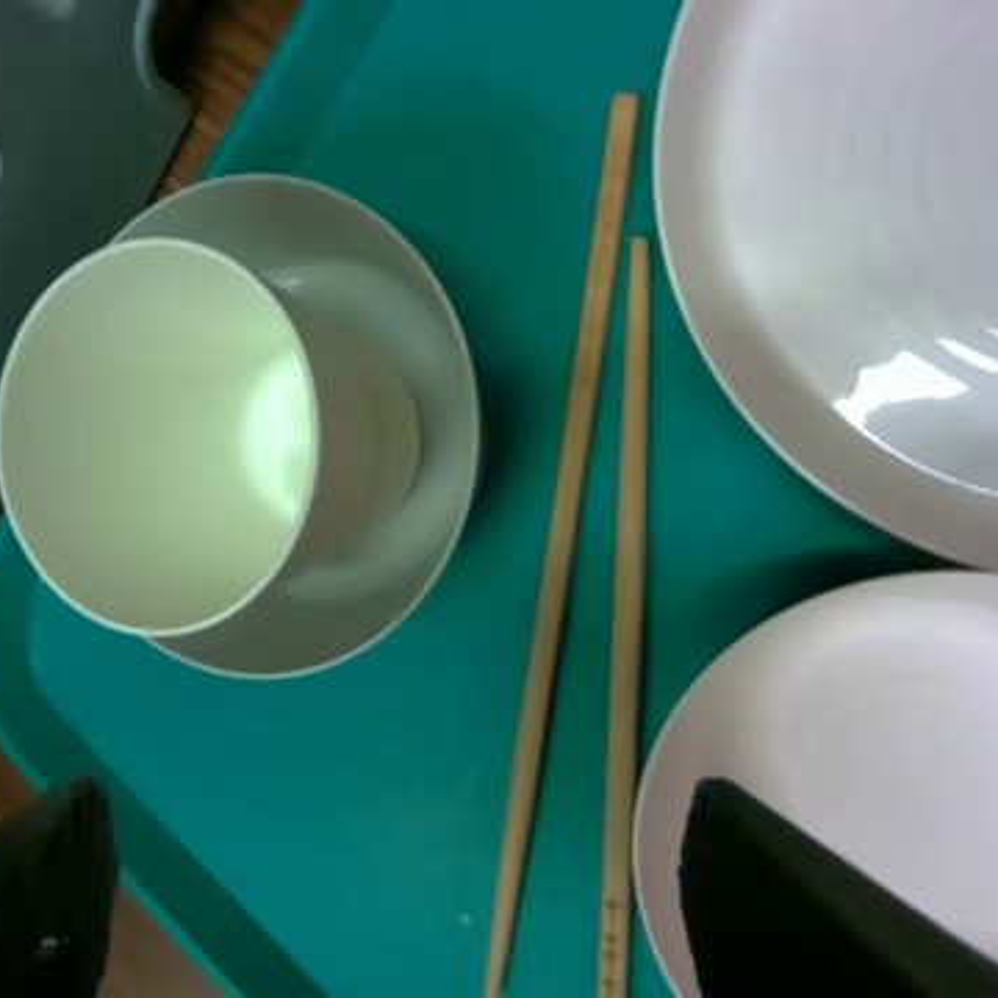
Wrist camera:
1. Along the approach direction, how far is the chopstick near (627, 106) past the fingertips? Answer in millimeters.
~169 mm
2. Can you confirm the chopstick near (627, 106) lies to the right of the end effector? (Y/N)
Y
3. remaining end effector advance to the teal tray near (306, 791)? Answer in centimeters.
~13.6 cm
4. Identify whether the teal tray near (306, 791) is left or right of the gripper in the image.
left
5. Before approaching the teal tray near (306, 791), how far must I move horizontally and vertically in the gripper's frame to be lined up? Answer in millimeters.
27 mm to the left / 121 mm down
